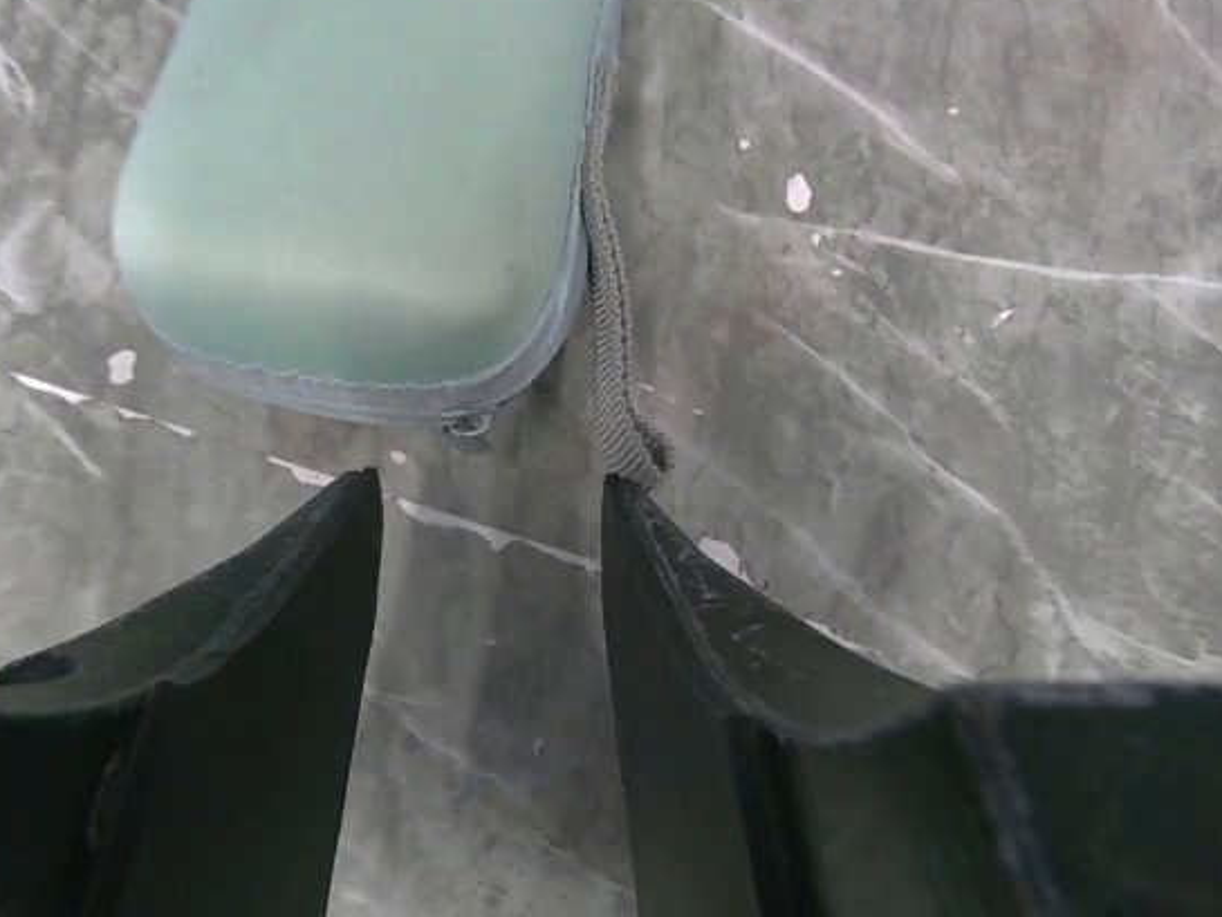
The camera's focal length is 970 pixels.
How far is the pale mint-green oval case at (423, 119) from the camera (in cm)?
14.3
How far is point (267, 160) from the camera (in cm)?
13.7
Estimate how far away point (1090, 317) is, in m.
0.188
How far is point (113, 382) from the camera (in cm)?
19.7
